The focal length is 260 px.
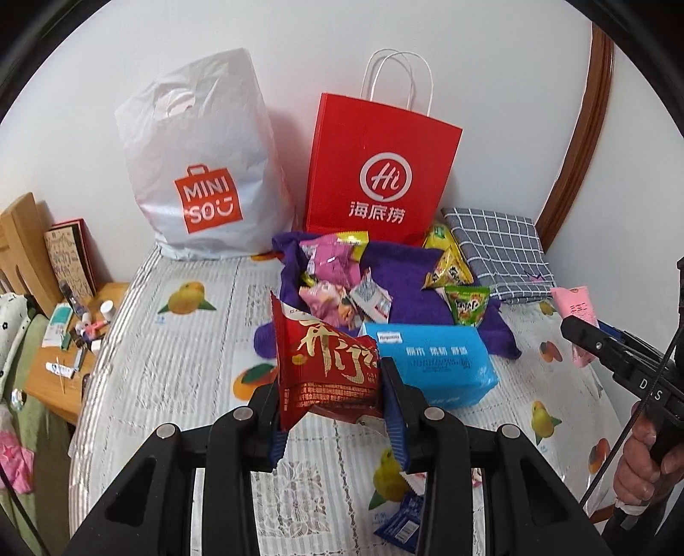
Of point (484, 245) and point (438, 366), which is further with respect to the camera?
point (484, 245)

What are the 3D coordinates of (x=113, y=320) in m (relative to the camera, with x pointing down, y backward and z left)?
(0.034, -0.270, 0.316)

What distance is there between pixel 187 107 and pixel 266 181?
155 millimetres

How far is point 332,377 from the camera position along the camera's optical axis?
0.294 ft

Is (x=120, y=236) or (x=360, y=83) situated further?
(x=120, y=236)

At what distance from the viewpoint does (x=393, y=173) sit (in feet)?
1.218

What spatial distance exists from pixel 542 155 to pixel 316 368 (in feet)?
2.501

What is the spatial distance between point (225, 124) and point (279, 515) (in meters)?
0.412

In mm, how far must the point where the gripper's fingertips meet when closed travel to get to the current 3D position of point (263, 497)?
163

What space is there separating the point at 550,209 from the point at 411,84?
21.66 inches

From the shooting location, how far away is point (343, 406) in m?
0.088

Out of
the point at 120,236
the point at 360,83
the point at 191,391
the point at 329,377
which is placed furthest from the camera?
the point at 120,236

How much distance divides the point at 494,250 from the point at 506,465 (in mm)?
571

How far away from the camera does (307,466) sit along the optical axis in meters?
0.207

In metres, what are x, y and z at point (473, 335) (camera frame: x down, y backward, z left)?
(0.047, -0.289, -0.168)

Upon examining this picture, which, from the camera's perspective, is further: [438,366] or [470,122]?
[470,122]

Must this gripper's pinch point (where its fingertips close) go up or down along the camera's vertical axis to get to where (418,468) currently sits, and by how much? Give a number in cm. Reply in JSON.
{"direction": "down", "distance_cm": 1.7}

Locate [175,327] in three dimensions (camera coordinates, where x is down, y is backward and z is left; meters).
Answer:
(0.039, -0.291, 0.206)

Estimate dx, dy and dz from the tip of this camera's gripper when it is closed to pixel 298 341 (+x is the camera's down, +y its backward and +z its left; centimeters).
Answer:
(-1.8, 3.6, 1.4)

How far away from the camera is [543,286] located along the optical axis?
1.618 feet

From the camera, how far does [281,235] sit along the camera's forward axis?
1.341ft

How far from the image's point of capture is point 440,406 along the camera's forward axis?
25.9cm

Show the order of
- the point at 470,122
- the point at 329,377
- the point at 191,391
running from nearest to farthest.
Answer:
the point at 329,377
the point at 191,391
the point at 470,122

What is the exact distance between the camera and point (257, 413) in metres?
0.076

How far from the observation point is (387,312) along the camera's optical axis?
13.82 inches

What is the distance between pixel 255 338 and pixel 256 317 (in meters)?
0.050

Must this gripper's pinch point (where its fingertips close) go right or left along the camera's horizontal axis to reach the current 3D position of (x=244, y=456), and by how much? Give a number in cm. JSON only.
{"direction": "left", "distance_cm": 2.6}
